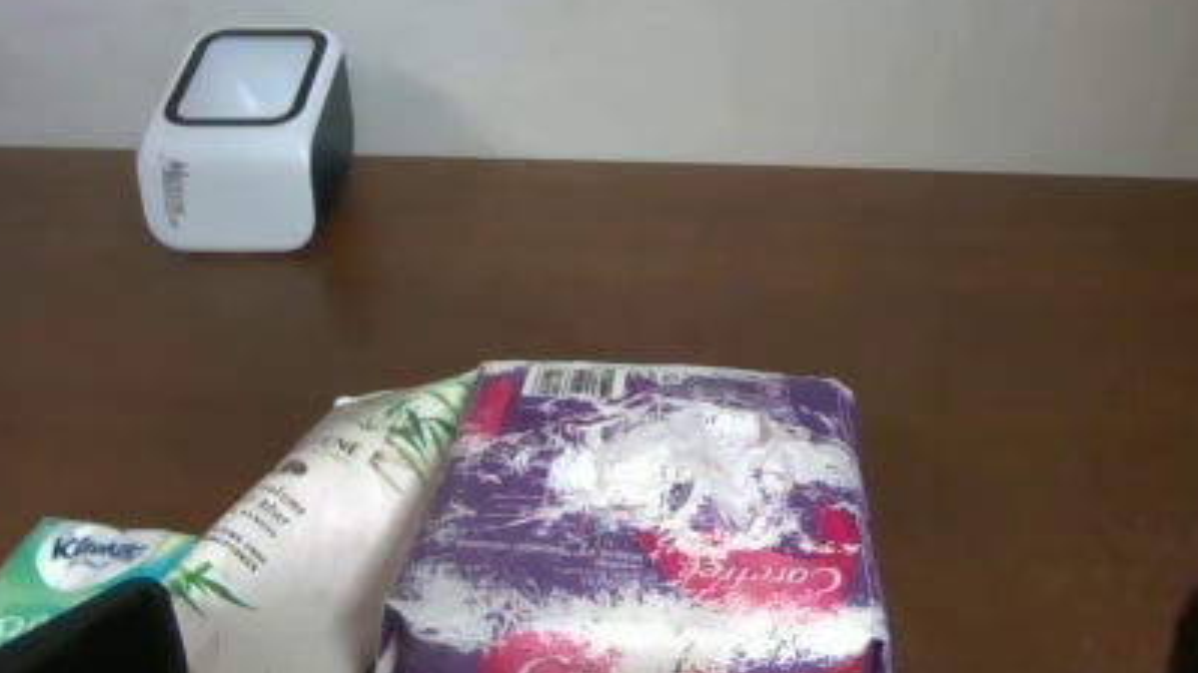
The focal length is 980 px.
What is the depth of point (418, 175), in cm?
61.4
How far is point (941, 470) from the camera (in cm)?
37.7
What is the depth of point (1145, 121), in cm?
60.5
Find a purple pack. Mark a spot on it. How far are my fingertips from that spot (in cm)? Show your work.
Where the fingertips would meet: at (659, 636), depth: about 9.5 cm
Purple pack: at (632, 614), depth: about 24.1 cm
Forward = object depth - fingertip depth = 24.1 - 9.5 = 14.6 cm
Right of the fingertips: about -0.7 cm
Down from the fingertips: about 4.8 cm
Distance = sqrt(forward^2 + right^2 + down^2) = sqrt(14.6^2 + (-0.7)^2 + 4.8^2) = 15.4 cm
